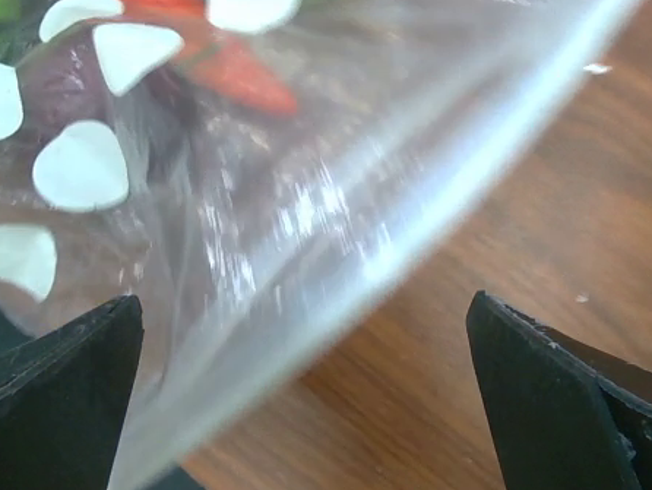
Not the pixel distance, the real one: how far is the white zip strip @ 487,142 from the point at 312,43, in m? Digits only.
0.079

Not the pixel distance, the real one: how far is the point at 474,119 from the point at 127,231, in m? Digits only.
0.144

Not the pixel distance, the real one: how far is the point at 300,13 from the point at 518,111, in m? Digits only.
0.093

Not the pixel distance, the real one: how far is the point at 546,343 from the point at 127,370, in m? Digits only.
0.094

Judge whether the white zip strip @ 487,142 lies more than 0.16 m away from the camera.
Yep.

